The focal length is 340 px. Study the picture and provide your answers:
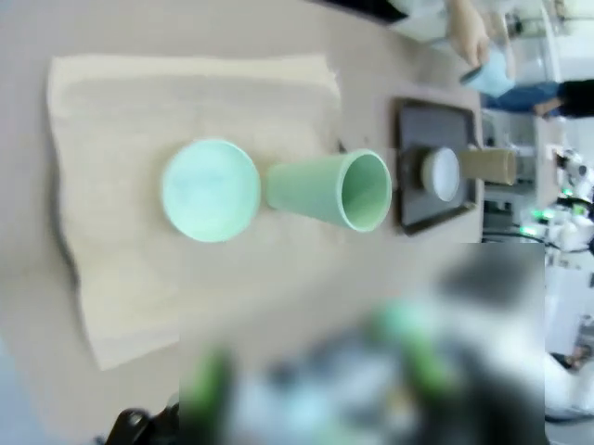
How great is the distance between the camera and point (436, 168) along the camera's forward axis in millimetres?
732

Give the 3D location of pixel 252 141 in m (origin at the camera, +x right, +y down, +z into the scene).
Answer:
(-0.055, -0.126, 0.466)

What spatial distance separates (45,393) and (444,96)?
1144 mm

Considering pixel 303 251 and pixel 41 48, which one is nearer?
pixel 41 48

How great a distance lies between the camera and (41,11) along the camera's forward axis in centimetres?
24.1

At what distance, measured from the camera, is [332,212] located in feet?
1.230

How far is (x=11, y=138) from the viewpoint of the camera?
25.7cm

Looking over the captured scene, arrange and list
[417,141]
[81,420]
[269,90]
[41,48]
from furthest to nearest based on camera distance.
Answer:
[417,141] → [269,90] → [81,420] → [41,48]

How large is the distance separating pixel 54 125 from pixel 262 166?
0.289 m

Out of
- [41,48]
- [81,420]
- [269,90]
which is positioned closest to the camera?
[41,48]

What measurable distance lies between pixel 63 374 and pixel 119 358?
0.267 ft

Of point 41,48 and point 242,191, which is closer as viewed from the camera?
point 41,48

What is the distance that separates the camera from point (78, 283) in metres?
0.333

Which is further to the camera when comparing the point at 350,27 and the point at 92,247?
the point at 350,27

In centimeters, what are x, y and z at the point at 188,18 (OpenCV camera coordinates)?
(-13.7, -28.3, 37.4)

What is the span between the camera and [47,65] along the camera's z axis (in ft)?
0.877

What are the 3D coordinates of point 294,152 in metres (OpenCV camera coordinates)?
(0.005, -0.122, 0.522)

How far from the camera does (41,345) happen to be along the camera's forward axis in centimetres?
30.3

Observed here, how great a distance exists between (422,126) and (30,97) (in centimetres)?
78.8

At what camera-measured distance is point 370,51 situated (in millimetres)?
664

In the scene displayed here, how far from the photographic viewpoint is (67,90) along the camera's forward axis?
0.287 meters

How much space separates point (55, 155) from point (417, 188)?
0.745m

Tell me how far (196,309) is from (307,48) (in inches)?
18.33
